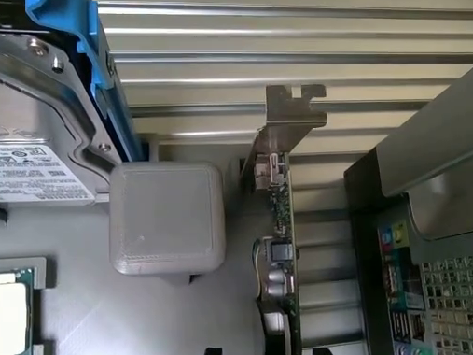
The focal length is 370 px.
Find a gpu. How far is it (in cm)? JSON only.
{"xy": [281, 237], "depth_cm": 16.2}
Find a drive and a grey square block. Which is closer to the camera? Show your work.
Drive: pixel (8, 133), depth ≈ 12.0 cm
Grey square block: pixel (167, 219), depth ≈ 8.9 cm
Comparison: 8.9 < 12.0
Closer to the camera: grey square block
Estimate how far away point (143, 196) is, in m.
0.090
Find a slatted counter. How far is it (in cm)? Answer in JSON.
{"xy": [317, 49], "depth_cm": 27.6}
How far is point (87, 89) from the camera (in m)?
0.107
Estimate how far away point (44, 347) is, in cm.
19.8
